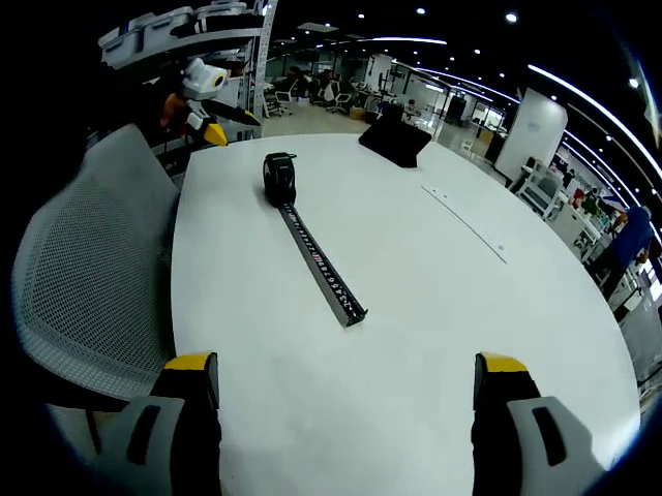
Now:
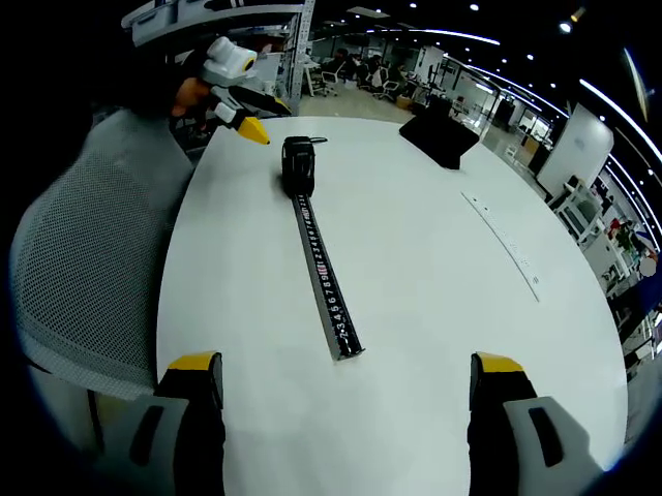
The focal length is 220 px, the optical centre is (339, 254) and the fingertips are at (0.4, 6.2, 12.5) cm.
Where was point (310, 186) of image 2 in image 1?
[292, 195]
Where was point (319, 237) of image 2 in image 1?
[308, 234]
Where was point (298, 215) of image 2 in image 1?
[286, 219]
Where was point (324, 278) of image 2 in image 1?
[321, 265]
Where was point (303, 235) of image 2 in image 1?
[295, 235]
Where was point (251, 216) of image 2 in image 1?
[245, 225]
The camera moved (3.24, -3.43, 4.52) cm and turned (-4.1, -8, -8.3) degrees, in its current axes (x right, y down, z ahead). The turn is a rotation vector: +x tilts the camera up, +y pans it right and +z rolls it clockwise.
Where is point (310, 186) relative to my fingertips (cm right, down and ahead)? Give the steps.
Match in image 1: (292, 195)
Lens distortion: small
Without the rotation = (292, 195) rotated by (4.1, 8, 8.3) degrees = (333, 175)
Disparity in x = 333 - 310 = 23 px
Pixels from centre = 333 - 339 = -6 px
Depth = (focal length * move right - pixels from centre * move ahead) / disparity = (220 * 3.24 - (-6) * 4.52) / 23 = (712.8 - (-27.12)) / 23 = 739.92 / 23 = 32.2 cm
Right of the camera ≈ -4.4 cm
Down from the camera ≈ -10.3 cm
From the fingertips = (right, down, depth) - fingertips = (-4.4, -10.3, 32.2) - (0.4, 6.2, 12.5) = (-4.8, -16.5, 19.7) cm
Would closing now pinch that exact spot? no
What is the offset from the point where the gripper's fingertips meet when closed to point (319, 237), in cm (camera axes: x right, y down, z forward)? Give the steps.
Match in image 1: (308, 234)
Lens distortion: small
Without the rotation = (308, 234) rotated by (4.1, 8, 8.3) degrees = (343, 216)
Disparity in x = 343 - 319 = 24 px
Pixels from centre = 343 - 339 = 4 px
Depth = (focal length * move right - pixels from centre * move ahead) / disparity = (220 * 3.24 - 4 * 4.52) / 24 = (712.8 - 18.08) / 24 = 694.72 / 24 = 28.9 cm
Right of the camera ≈ -2.8 cm
Down from the camera ≈ -2.3 cm
From the fingertips = (right, down, depth) - fingertips = (-2.8, -2.3, 28.9) - (0.4, 6.2, 12.5) = (-3.2, -8.5, 16.4) cm
Would closing now pinch that exact spot? no
